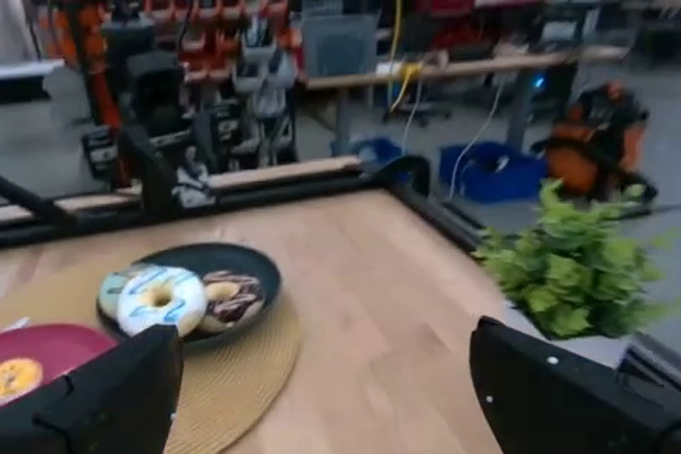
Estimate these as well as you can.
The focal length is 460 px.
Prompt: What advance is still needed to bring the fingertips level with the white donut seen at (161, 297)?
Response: 12.0 inches

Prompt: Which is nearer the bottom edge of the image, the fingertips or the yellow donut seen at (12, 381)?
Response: the yellow donut seen at (12, 381)

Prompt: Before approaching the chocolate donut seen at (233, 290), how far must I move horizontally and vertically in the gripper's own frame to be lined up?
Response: left: 2.4 inches, down: 5.6 inches

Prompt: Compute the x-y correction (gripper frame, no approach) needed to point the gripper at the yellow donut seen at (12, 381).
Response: left: 9.9 inches, down: 7.5 inches

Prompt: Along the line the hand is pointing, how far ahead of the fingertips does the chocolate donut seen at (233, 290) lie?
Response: 13.1 inches

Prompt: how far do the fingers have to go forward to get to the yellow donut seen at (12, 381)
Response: 9.6 inches

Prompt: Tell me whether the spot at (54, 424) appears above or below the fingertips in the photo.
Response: below

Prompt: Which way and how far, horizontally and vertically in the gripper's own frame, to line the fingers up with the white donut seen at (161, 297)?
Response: left: 5.0 inches, down: 5.4 inches

